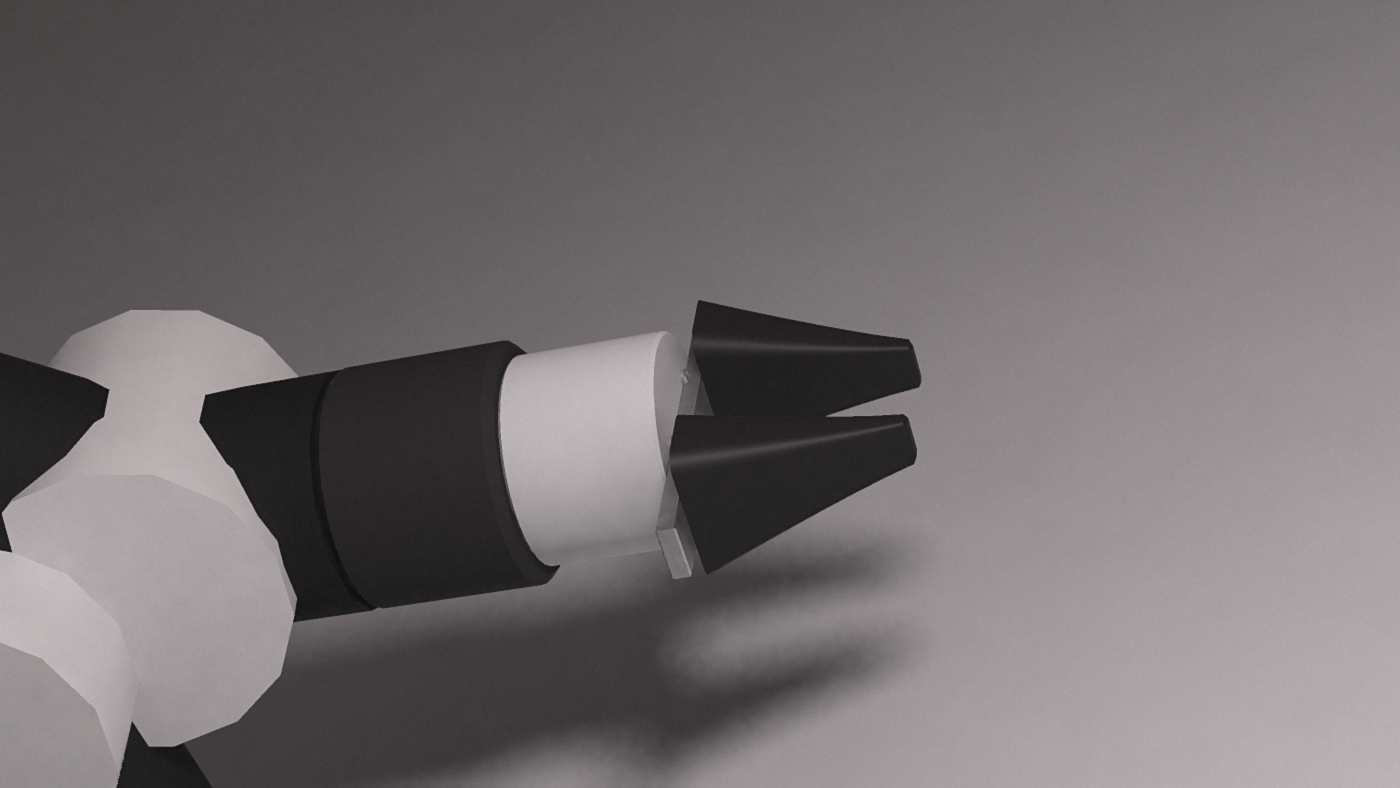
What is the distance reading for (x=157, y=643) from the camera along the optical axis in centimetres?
77.2

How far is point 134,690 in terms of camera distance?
77.1 centimetres

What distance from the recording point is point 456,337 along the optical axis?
1.22 meters

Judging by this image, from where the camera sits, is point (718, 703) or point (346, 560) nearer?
point (346, 560)

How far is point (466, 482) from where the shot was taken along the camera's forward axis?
749 mm

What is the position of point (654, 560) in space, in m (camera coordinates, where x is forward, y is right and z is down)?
(0.983, -0.017, 0.063)

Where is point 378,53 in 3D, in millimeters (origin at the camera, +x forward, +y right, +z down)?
(1627, -201, -213)

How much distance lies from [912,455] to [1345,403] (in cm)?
21.5

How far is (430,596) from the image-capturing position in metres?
0.78

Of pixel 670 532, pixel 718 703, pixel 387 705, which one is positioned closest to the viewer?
pixel 670 532

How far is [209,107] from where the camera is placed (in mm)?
1676

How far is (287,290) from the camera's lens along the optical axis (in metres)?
1.36

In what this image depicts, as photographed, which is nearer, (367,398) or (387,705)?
(367,398)

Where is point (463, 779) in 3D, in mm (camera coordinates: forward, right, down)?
(912, -83, 135)

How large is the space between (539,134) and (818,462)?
694mm

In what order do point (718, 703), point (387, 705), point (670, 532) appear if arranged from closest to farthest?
1. point (670, 532)
2. point (718, 703)
3. point (387, 705)

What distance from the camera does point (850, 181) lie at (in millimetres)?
1191

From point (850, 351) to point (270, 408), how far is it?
0.17 meters

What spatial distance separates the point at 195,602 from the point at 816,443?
0.19m

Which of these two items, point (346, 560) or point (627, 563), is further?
point (627, 563)

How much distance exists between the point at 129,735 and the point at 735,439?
0.21 m

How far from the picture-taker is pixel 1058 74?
119.7 cm

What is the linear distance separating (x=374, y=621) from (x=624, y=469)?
0.31 meters
